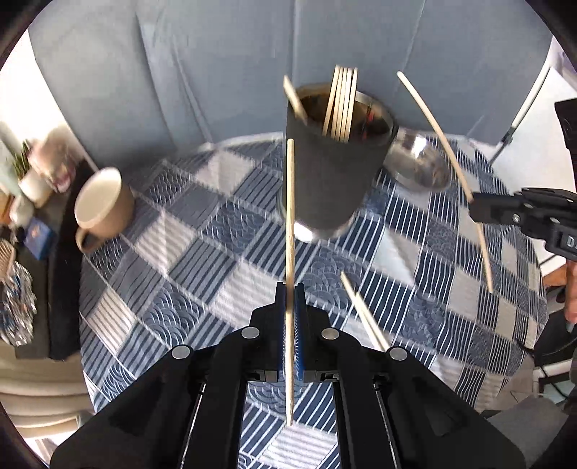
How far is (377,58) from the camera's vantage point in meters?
0.249

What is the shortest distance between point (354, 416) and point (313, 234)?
0.848ft

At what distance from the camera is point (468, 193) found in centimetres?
12.1

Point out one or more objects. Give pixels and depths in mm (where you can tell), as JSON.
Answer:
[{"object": "blue-and-white patchwork cloth", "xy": [202, 231], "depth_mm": 292}, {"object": "checked tablecloth", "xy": [202, 253], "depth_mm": 278}, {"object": "ceramic mug", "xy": [103, 207]}, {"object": "dark holder", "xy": [332, 173], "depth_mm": 194}]

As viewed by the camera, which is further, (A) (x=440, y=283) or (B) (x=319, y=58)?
(A) (x=440, y=283)

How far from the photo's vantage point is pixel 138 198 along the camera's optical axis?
310 mm

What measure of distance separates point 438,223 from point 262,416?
1.290 feet

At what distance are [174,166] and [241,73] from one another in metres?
0.197

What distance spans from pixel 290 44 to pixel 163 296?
37.7 centimetres

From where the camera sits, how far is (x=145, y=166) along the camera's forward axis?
34.2cm

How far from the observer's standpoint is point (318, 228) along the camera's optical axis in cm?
28.6

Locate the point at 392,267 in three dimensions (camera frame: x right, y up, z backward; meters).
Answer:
(0.145, -0.045, -0.283)

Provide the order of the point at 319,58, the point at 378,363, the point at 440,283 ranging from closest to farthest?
the point at 378,363, the point at 319,58, the point at 440,283

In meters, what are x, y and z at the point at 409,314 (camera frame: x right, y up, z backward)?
(0.165, -0.107, -0.253)

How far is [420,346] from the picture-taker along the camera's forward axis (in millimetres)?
233

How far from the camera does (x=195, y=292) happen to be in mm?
254

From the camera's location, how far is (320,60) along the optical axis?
24.9 centimetres

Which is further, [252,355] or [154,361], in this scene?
[154,361]
